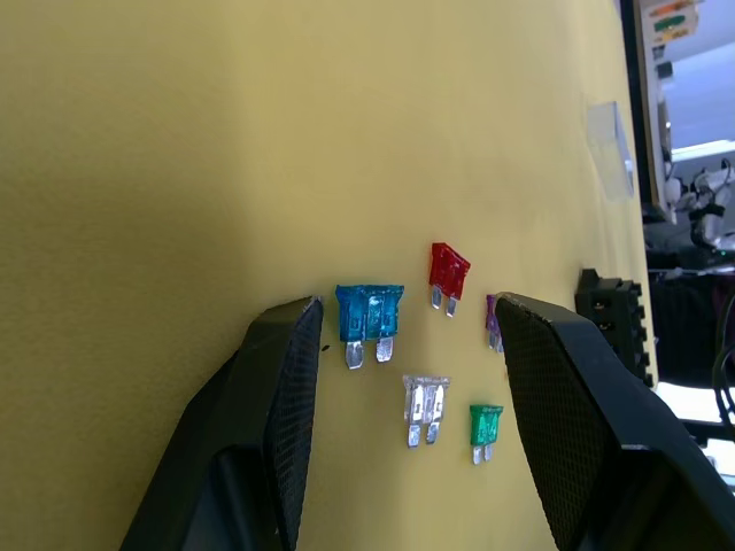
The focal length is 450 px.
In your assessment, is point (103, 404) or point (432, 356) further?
point (432, 356)

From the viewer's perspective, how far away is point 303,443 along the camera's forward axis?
0.073 metres

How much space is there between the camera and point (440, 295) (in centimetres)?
14.0

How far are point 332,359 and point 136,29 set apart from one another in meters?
0.073

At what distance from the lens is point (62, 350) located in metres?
0.062

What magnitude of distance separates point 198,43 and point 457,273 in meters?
0.097

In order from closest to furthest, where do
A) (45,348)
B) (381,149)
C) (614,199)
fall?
(45,348), (381,149), (614,199)

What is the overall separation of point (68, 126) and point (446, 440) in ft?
0.402

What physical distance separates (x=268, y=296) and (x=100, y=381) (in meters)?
0.033

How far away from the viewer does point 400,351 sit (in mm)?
123

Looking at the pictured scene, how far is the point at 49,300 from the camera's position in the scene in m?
0.061

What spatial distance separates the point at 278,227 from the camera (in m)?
0.094

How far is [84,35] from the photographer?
68mm

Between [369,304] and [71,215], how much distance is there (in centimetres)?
6.2

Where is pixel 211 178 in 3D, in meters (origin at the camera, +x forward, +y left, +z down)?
(0.083, 0.028, -0.017)

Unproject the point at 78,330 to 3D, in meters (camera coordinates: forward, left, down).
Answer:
(0.064, 0.041, 0.008)

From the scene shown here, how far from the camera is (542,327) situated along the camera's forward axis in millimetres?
75

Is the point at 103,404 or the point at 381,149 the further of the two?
the point at 381,149

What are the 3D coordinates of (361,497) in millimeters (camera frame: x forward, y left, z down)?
(104, 1, 52)

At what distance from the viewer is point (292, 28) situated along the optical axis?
0.103 m

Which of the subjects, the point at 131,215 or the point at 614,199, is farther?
the point at 614,199

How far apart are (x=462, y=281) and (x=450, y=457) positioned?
5.5 centimetres

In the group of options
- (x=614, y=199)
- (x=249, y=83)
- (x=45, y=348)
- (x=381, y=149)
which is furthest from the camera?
(x=614, y=199)
